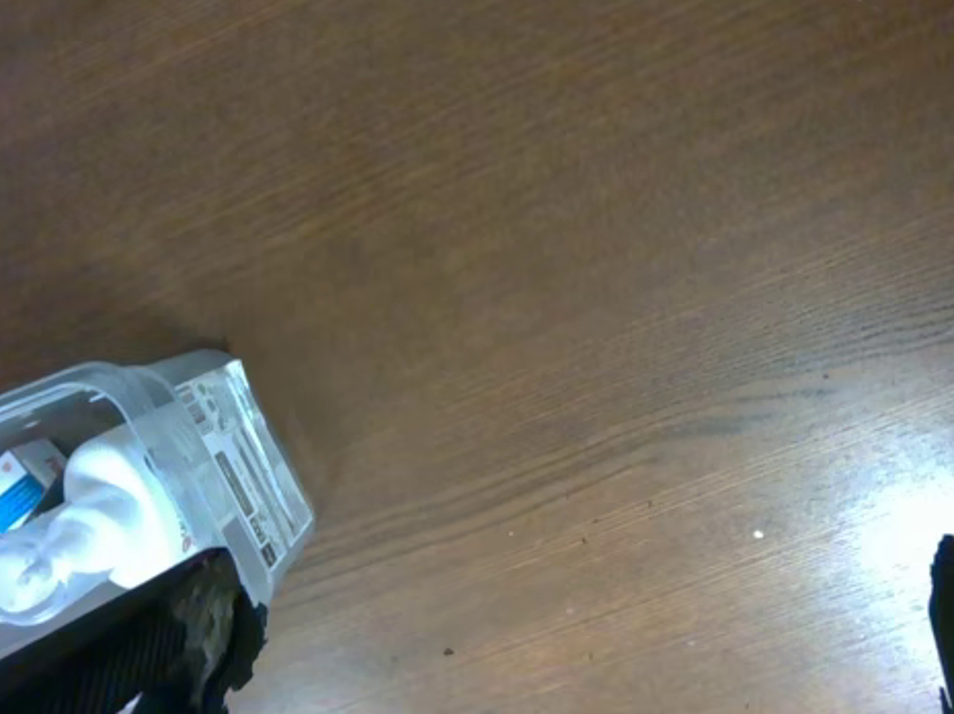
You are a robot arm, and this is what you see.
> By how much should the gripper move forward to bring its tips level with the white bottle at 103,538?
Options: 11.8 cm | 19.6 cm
11.8 cm
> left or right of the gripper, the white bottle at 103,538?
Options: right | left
left
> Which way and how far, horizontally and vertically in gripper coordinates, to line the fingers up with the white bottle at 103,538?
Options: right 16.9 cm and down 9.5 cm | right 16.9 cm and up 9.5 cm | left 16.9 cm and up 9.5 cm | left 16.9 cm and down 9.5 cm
left 16.9 cm and down 9.5 cm
